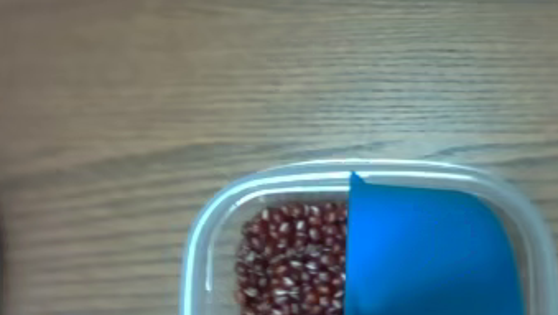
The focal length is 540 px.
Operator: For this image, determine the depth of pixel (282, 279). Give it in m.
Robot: The camera sees pixel (282, 279) at a depth of 0.260m.
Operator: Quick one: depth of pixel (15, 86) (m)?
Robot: Pixel (15, 86) appears at a camera distance of 0.365m.
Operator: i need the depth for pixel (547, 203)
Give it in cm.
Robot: The depth of pixel (547, 203) is 26.9cm.
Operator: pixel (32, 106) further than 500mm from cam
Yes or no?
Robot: No.
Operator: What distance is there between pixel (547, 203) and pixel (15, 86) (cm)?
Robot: In the real scene, pixel (547, 203) and pixel (15, 86) are separated by 32.8cm, point to point.
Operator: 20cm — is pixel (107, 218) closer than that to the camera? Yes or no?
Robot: No.
